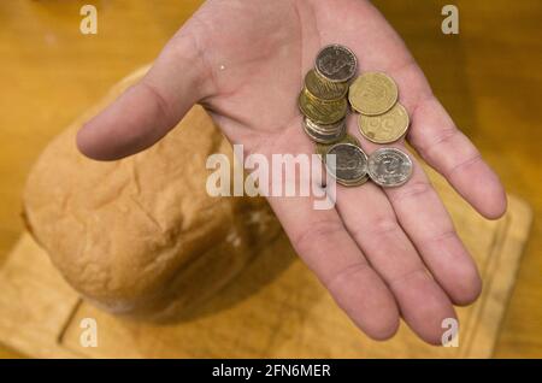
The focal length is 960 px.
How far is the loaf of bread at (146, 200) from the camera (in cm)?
45.9
